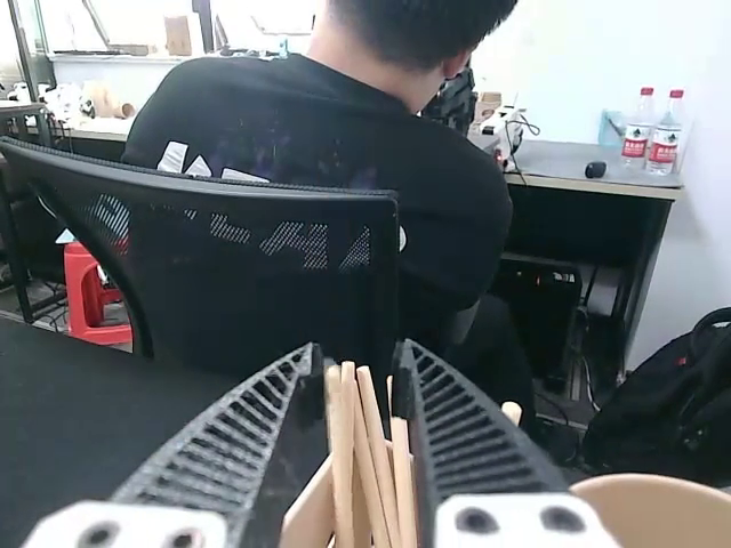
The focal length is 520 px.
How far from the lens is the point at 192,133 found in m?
0.490

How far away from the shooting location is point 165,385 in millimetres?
442

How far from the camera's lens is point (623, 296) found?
1014mm

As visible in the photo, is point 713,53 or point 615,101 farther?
point 615,101

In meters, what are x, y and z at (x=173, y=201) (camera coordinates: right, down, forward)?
(-0.154, -0.054, 0.430)

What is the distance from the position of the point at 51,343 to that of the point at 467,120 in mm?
625

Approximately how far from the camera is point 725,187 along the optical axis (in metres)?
0.845

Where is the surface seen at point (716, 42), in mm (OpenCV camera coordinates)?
(600, -377, 866)

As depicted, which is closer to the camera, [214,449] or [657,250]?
[214,449]

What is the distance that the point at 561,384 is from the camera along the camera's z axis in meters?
1.040

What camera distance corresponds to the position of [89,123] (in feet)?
5.032

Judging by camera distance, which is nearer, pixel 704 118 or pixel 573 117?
pixel 704 118

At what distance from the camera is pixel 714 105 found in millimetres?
837

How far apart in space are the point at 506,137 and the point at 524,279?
0.938ft

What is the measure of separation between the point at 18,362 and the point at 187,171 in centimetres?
23.1

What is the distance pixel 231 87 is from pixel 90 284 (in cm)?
108.6

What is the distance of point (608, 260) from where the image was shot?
1002 millimetres
